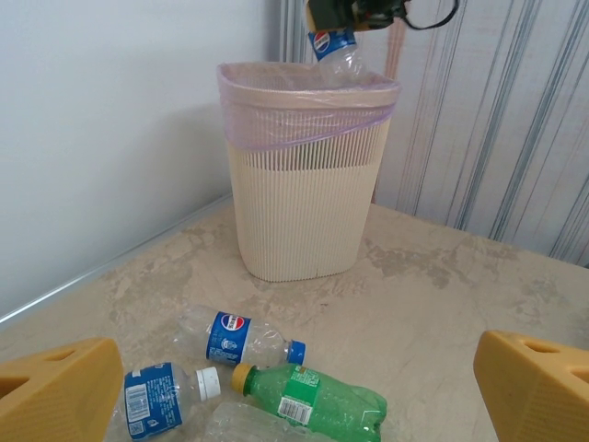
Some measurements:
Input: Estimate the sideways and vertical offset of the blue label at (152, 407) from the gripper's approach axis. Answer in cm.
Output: left by 13, then down by 23
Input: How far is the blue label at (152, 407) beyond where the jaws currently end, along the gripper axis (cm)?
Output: 15
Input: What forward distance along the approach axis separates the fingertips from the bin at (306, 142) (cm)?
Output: 38
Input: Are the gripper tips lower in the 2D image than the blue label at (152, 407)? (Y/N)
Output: N
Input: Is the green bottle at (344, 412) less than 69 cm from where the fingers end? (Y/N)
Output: Y
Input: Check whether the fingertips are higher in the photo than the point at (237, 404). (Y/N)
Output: Y
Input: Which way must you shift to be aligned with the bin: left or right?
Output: right
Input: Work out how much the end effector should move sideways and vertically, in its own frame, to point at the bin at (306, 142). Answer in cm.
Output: right by 2, then down by 4
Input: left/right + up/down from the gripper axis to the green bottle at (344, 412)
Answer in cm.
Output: right by 5, then down by 24
